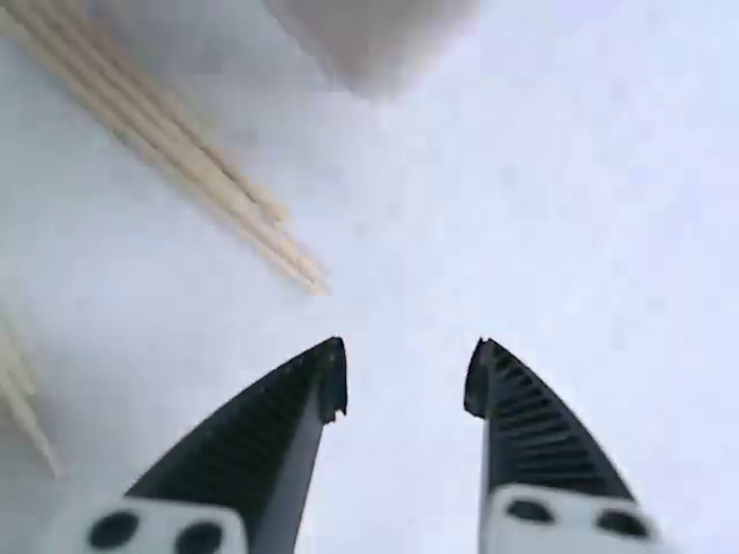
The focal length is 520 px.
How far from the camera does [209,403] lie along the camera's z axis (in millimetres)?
197

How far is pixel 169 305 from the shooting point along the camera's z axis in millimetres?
191

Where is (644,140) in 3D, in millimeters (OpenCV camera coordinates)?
(113, -59, 224)

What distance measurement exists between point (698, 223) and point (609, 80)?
0.076 m

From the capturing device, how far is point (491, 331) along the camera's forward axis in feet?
0.714

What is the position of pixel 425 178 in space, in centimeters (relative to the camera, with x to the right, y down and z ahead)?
(1.8, -3.9, 20.6)

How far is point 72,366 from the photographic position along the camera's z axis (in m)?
0.187

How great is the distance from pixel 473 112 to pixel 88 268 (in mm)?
155

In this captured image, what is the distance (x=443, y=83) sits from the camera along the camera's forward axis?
0.204m

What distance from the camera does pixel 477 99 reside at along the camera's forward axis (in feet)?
0.681

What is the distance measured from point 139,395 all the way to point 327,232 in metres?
0.092

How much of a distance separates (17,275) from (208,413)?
0.268ft

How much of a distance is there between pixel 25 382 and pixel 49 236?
53 mm

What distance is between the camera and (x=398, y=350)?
8.27 inches

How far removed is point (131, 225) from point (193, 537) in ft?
0.462

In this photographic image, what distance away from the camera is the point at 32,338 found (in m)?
0.183

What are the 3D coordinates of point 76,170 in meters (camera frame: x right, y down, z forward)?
(-0.105, -0.037, 0.181)

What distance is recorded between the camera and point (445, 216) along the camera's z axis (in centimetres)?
20.9
